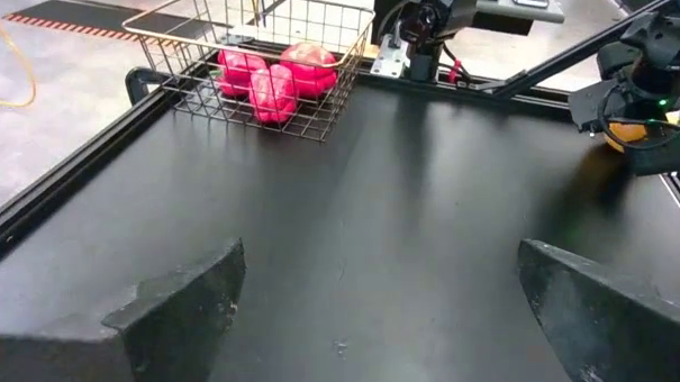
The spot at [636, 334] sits 66 mm from the camera.
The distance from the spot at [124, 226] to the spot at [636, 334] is 419 mm.
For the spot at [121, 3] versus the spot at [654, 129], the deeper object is the spot at [121, 3].
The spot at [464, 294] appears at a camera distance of 339 mm.
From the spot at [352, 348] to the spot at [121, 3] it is 4026 mm.
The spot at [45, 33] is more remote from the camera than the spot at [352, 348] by 2479 mm.
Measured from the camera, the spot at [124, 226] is 379 mm away.
